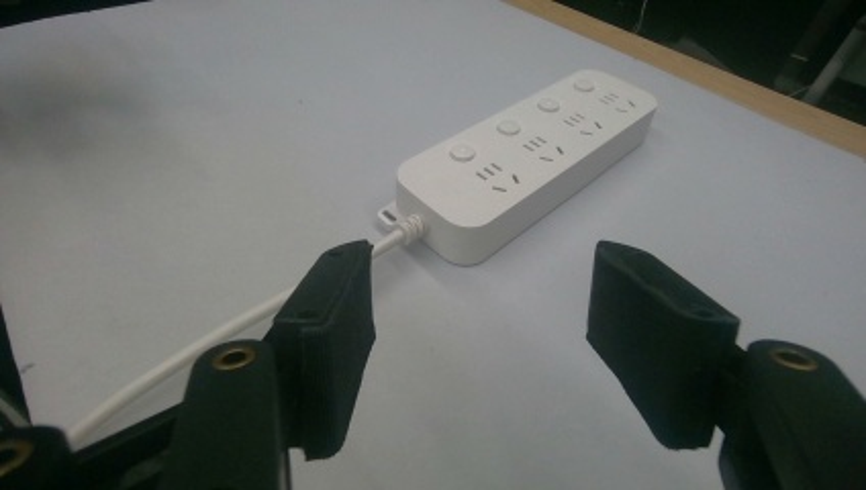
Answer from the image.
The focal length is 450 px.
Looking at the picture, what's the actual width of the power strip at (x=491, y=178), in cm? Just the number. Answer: 7.3
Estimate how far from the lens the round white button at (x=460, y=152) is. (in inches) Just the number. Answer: 10.4
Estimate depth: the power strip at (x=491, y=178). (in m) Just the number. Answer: 0.252
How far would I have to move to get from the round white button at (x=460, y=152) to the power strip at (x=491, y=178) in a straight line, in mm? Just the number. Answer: 27
